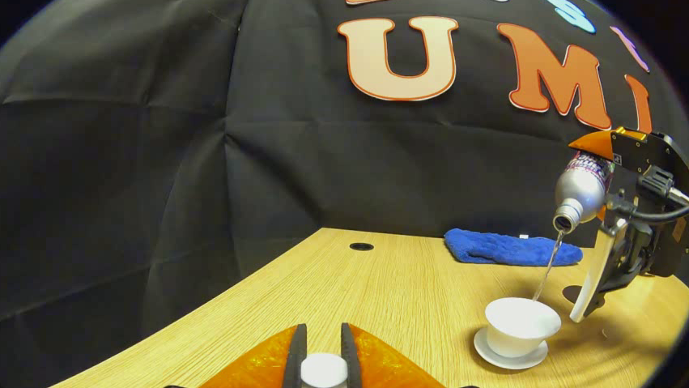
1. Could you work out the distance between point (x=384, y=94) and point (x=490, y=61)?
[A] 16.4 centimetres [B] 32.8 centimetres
B
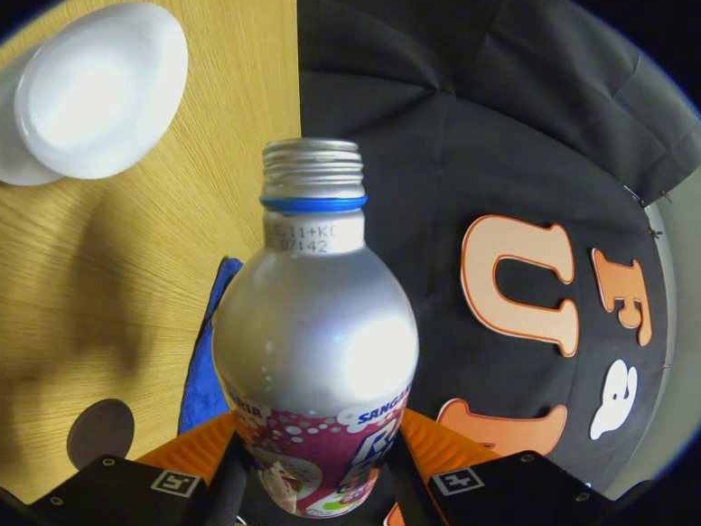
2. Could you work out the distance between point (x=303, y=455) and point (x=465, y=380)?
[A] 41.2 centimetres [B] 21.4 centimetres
A
